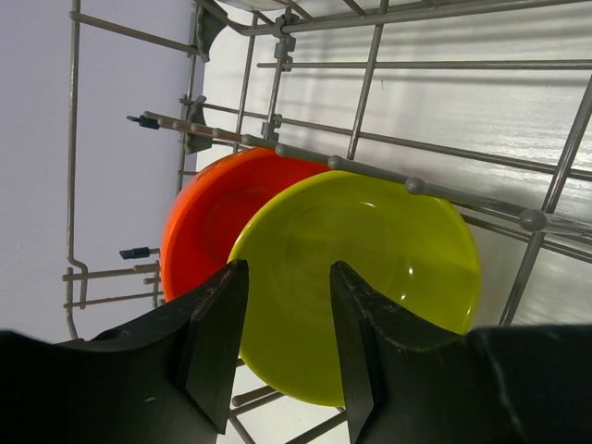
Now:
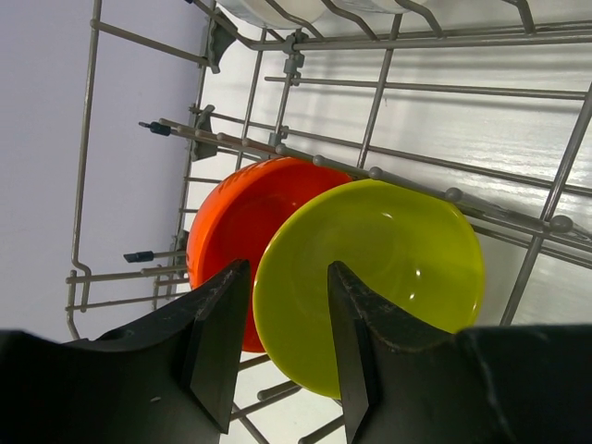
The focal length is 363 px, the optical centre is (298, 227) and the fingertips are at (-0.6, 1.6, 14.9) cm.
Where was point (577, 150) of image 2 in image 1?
[584, 129]
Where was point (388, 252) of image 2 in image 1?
[377, 248]
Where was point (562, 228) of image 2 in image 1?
[565, 221]
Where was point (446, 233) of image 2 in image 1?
[439, 229]
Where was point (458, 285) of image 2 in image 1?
[452, 283]
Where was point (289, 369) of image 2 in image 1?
[267, 375]
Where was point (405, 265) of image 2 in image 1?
[397, 263]
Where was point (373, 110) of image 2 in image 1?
[363, 93]
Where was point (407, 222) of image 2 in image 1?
[398, 217]
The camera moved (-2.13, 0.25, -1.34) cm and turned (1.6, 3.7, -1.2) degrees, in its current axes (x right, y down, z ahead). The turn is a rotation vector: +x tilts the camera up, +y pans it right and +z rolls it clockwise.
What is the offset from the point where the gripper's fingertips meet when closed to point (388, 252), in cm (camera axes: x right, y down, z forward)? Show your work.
Same point in image 1: (377, 248)
Lens distortion: small
Without the rotation = (377, 248) rotated by (-1.6, -3.7, 1.2) degrees = (352, 259)
Disparity in x = 352 - 388 = -36 px
Pixels from centre = 352 - 298 = 54 px
Depth = (focal length × move right - pixels from centre × move ahead) / disparity = (363 × (-2.13) - 54 × (-1.34)) / (-36) = (-773.19 - (-72.36)) / (-36) = -700.83 / (-36) = 19.5 cm
Right of the camera = (x - centre x) × depth / focal length = (388 - 298) × 19.5 / 363 = 4.8 cm
Down from the camera = (y - centre y) × depth / focal length = (252 - 227) × 19.5 / 363 = 1.3 cm
From the fingertips = (right, down, depth) - fingertips = (4.8, 1.3, 19.5) - (-0.6, 1.6, 14.9) = (5.4, -0.3, 4.6) cm
Between the fingers? no
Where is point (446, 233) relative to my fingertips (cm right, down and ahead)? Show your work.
Same point in image 1: (439, 229)
Lens distortion: small
Without the rotation = (439, 229) rotated by (-1.6, -3.7, 1.2) degrees = (413, 242)
Disparity in x = 413 - 446 = -33 px
Pixels from centre = 413 - 298 = 115 px
Depth = (focal length × move right - pixels from centre × move ahead) / disparity = (363 × (-2.13) - 115 × (-1.34)) / (-33) = (-773.19 - (-154.1)) / (-33) = -619.09 / (-33) = 18.8 cm
Right of the camera = (x - centre x) × depth / focal length = (446 - 298) × 18.8 / 363 = 7.7 cm
Down from the camera = (y - centre y) × depth / focal length = (233 - 227) × 18.8 / 363 = 0.3 cm
From the fingertips = (right, down, depth) - fingertips = (7.7, 0.3, 18.8) - (-0.6, 1.6, 14.9) = (8.3, -1.3, 3.9) cm
Between the fingers? no
